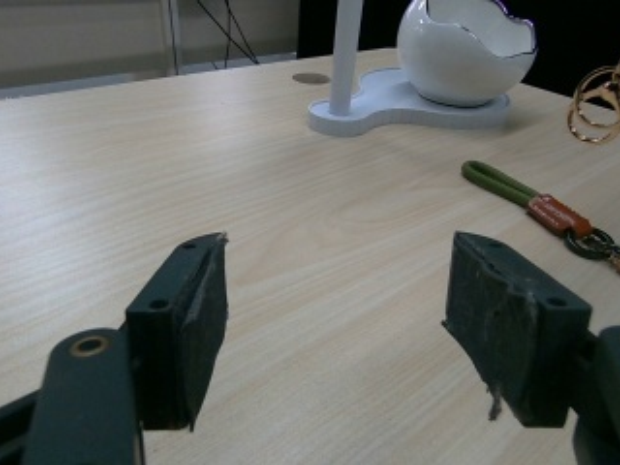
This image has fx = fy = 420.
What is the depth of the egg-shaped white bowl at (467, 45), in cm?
38.3
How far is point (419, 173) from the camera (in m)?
0.333
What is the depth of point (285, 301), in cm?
21.0
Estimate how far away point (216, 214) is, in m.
0.268
